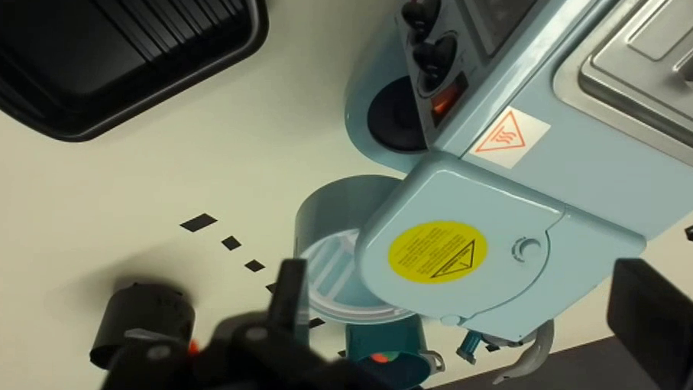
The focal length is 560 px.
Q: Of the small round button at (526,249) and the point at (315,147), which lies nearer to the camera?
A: The small round button at (526,249)
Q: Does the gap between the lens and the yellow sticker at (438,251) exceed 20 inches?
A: No
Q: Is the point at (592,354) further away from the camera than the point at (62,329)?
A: Yes
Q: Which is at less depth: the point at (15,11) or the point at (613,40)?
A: The point at (613,40)
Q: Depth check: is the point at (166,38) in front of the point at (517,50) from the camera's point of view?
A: No
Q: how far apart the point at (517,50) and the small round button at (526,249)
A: 5.6 inches
